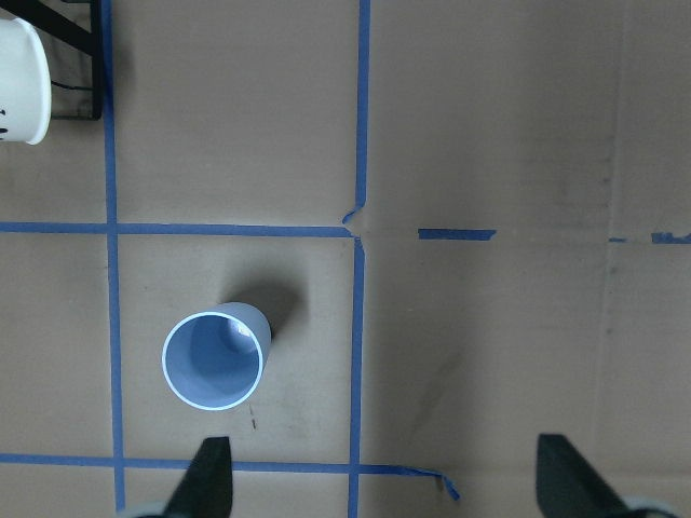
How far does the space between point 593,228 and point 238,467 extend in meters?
0.422

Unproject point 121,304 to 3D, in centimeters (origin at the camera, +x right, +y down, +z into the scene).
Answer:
(-22.4, 4.6, 49.0)

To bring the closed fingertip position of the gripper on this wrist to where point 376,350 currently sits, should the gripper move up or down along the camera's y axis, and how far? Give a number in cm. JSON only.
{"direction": "down", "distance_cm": 3.2}

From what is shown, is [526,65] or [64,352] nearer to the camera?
[526,65]

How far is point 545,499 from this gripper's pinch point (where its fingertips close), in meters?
0.049

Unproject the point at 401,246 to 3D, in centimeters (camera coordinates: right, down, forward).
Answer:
(4.9, -1.1, 47.8)

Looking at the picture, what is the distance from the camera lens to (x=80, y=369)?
1.631 ft

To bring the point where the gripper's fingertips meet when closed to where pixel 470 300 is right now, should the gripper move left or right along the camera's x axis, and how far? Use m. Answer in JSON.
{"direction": "right", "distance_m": 0.104}

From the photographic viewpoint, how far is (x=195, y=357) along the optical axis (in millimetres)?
442

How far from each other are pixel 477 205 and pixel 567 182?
86mm

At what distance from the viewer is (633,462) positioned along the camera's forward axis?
1.633 feet

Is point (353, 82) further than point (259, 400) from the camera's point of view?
No

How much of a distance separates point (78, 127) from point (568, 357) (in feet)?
1.704

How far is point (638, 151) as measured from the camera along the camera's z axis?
46.5cm

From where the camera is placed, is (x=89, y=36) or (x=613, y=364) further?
(x=613, y=364)

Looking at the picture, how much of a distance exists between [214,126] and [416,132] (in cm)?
18.9

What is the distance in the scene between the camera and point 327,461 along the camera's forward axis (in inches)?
19.81

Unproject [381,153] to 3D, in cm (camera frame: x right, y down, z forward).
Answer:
(3.0, -9.8, 46.9)

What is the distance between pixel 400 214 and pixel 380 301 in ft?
0.284

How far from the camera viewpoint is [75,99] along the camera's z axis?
464 mm

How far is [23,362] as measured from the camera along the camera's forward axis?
49.7 cm

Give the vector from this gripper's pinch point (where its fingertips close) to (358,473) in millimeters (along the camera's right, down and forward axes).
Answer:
(-3, 158, 343)

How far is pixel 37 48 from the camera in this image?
360 mm

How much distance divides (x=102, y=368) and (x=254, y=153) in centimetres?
26.2

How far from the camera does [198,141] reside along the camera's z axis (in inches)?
18.54
